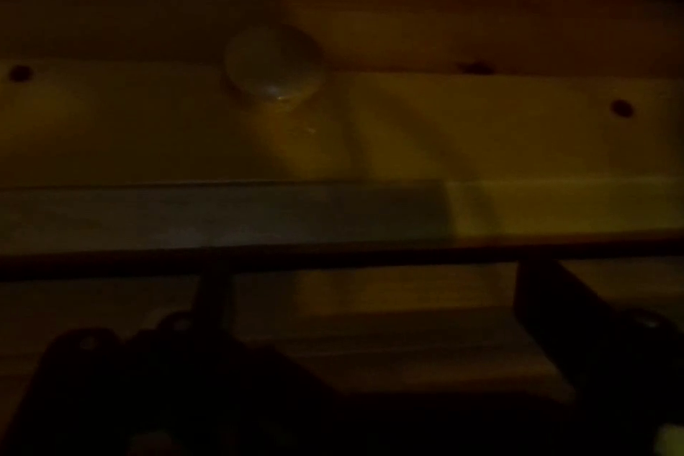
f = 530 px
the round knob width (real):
4.7 centimeters
